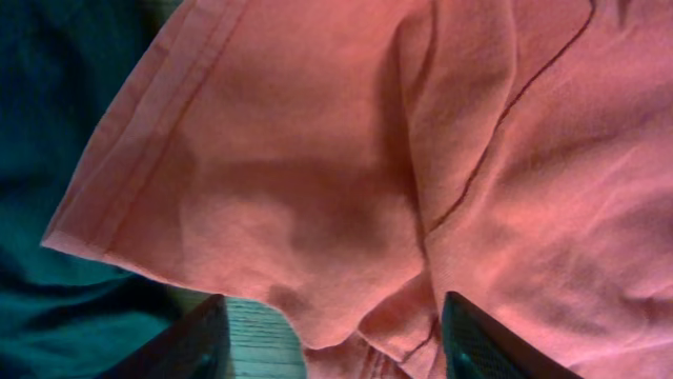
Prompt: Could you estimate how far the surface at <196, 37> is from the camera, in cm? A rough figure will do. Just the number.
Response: 12

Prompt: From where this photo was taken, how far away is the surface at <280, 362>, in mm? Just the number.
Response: 156

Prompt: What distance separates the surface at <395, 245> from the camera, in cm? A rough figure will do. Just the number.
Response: 13

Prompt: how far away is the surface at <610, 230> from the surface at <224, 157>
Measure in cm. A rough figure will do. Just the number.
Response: 16

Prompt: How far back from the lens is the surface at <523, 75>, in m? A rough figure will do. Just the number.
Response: 0.12

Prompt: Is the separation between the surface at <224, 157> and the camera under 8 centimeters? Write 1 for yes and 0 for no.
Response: 0

